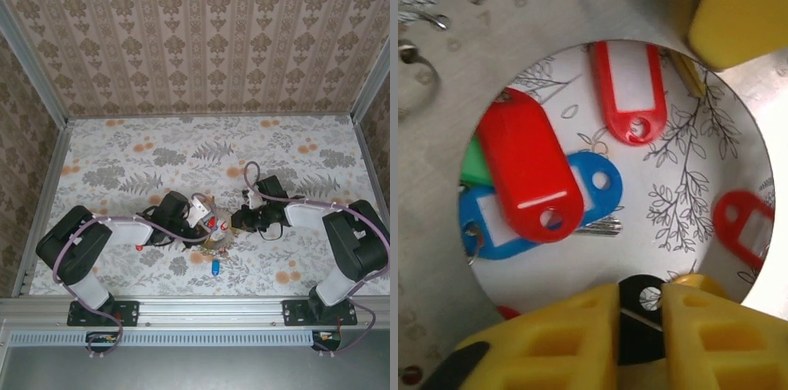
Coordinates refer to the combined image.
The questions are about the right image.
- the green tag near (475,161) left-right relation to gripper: left
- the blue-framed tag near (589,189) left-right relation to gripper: left
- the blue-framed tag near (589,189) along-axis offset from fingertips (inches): 1
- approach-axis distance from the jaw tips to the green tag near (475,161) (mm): 17
